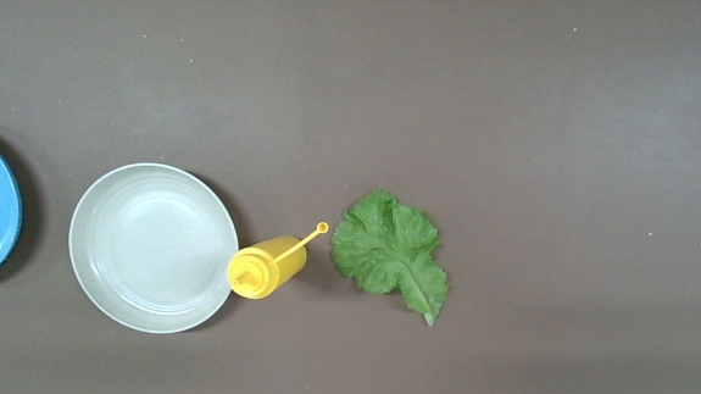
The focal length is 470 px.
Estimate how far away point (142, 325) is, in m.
0.561
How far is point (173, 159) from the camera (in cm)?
54.8
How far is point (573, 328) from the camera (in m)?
0.575
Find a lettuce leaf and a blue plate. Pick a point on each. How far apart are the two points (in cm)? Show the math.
Lettuce leaf: at (385, 240), depth ≈ 54.9 cm
Blue plate: at (9, 189), depth ≈ 53.5 cm
Offset in the image plane ≈ 43.5 cm
Depth offset = 54.9 - 53.5 = 1.4 cm
Total distance = sqrt(offset in the image plane^2 + depth offset^2) = sqrt(43.5^2 + 1.4^2) = 43.5 cm
